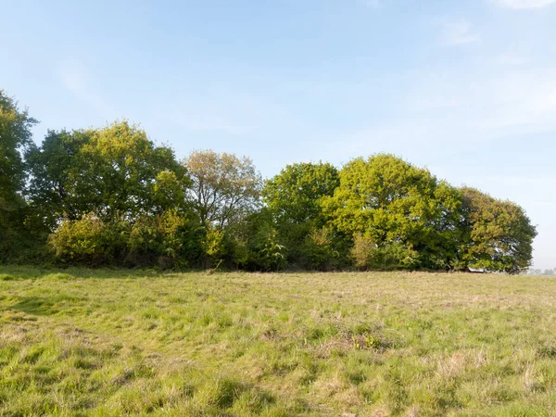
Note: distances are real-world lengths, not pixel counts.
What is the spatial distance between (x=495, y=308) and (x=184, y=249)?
24.5 metres

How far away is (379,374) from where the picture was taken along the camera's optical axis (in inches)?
239

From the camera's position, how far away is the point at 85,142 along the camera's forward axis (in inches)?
1200

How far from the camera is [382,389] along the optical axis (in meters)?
5.55

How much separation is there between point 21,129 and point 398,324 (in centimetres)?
3318

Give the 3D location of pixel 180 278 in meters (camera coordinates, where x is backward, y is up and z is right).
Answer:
(-21.88, -4.68, -6.54)

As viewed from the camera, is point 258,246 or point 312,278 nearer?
point 312,278

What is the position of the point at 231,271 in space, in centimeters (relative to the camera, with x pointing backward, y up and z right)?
(-3088, -591, -442)

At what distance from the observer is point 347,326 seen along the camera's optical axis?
902 centimetres

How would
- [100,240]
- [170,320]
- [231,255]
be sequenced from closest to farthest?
1. [170,320]
2. [100,240]
3. [231,255]

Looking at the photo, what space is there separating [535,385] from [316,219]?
35494mm

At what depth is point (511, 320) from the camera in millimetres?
11008

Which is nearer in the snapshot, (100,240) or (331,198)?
(100,240)

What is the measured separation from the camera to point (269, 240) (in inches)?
1287

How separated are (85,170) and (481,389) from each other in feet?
102

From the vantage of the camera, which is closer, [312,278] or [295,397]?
[295,397]

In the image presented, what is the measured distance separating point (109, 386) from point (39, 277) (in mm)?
15270

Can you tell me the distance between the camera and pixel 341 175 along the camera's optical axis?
43219 millimetres

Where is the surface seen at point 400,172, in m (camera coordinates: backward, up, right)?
(-39.12, 4.27, 14.69)

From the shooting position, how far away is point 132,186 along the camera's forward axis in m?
29.7

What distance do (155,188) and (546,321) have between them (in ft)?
93.6

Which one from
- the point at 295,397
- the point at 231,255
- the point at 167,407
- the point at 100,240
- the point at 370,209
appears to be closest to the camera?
the point at 167,407

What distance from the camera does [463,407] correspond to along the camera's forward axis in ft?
16.9
